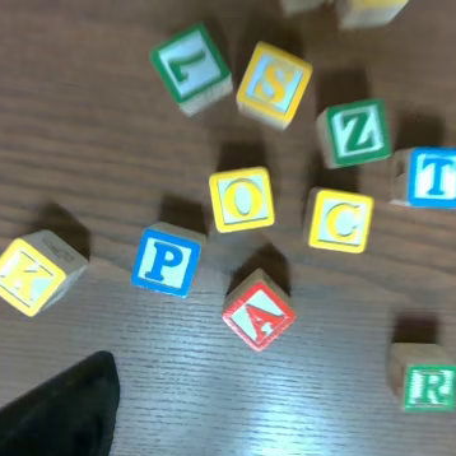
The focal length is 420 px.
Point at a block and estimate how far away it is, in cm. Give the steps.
Location: (37, 268)
Edges: (10, 303), (61, 239)
Size in the image = √((61 − 10)² + (303 − 239)²) = 82 px
Actual size ≈ 4.0 cm
Distance = focal length × actual size ÷ size in the image = 420 × 4.0 ÷ 82 = 20.5 cm
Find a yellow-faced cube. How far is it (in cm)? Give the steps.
Location: (278, 74)
Edges: (259, 118), (287, 52)
Size in the image = √((287 − 259)² + (118 − 52)²) = 72 px
Actual size ≈ 3.5 cm
Distance = focal length × actual size ÷ size in the image = 420 × 3.5 ÷ 72 = 20.4 cm
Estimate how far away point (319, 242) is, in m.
0.216
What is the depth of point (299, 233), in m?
0.245
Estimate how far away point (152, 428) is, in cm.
25.4
